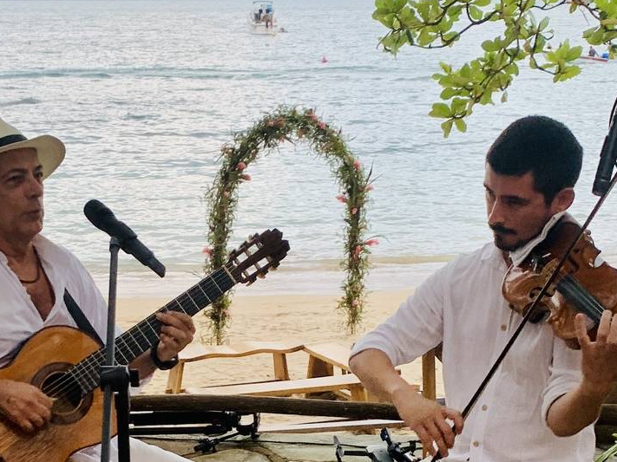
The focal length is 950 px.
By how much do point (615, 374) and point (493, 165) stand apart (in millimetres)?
692

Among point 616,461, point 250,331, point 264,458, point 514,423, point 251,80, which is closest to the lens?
point 514,423

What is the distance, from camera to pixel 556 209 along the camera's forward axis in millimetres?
2646

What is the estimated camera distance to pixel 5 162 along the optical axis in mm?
3149

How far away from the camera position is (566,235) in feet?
8.29

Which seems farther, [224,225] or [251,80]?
[251,80]

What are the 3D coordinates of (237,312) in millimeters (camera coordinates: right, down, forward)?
(-911, 1044, 12106)

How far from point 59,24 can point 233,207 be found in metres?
74.4

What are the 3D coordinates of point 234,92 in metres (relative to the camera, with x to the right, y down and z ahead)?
(-3.17, -5.96, 40.69)

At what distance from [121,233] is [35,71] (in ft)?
151

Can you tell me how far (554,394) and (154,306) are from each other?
10.1 metres

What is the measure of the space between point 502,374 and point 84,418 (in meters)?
1.31

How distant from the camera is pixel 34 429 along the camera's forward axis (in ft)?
9.41

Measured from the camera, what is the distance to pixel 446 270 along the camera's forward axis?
2885 millimetres

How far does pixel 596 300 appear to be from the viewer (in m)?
2.39

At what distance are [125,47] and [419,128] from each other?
3316 cm

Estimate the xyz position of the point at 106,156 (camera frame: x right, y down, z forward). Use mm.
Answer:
(-5706, -2107, 26614)

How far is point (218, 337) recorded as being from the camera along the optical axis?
9900 millimetres

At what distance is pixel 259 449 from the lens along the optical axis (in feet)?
16.8

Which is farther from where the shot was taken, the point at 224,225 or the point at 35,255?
the point at 224,225

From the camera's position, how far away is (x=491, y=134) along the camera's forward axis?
31394 mm

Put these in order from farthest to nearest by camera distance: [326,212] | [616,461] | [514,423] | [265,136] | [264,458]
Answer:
[326,212]
[265,136]
[264,458]
[616,461]
[514,423]
